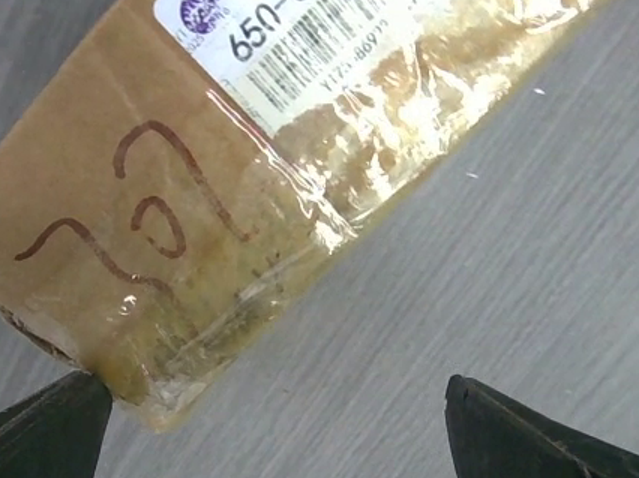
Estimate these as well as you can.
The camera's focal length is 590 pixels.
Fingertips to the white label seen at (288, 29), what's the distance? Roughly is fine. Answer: 8cm
